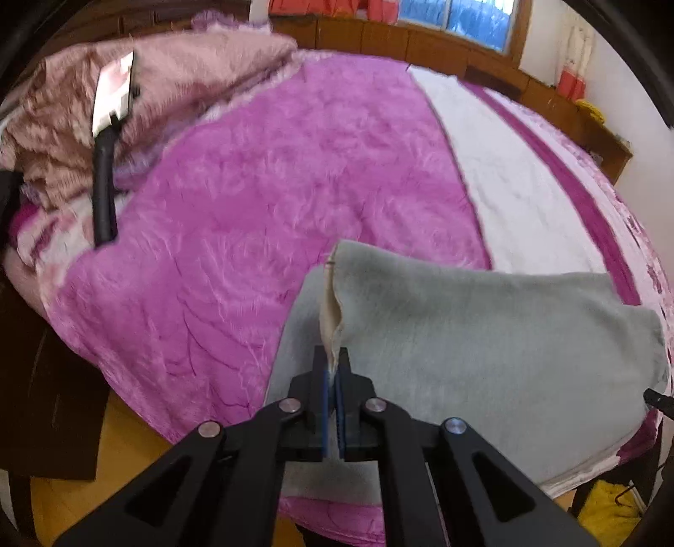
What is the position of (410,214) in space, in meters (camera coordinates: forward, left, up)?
(0.222, -0.078, 0.067)

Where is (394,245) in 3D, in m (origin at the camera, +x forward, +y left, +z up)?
(0.195, -0.053, 0.033)

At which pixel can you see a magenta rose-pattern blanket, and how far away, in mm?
(253, 211), 214 mm

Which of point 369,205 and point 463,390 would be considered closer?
point 463,390

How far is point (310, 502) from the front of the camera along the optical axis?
102mm

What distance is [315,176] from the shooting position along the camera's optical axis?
249 millimetres

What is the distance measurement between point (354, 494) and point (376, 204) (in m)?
0.221

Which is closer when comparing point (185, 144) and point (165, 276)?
point (165, 276)

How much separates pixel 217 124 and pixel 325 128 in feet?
0.587

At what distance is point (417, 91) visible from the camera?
0.542 m

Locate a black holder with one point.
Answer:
(112,126)

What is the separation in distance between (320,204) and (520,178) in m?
0.365

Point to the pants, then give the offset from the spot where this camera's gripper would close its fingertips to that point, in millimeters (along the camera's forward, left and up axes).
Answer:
(485, 345), offset (16, -107, -4)

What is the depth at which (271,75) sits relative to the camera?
556 millimetres

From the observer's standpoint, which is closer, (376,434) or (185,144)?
(376,434)

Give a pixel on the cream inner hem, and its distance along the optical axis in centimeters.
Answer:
[329,312], 13.5 centimeters

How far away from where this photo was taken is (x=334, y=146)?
0.299 metres

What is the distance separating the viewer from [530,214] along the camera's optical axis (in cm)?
26.1

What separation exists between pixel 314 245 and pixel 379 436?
0.154 meters

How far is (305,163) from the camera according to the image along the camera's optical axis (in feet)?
0.867

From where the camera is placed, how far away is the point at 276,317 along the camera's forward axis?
0.158 meters
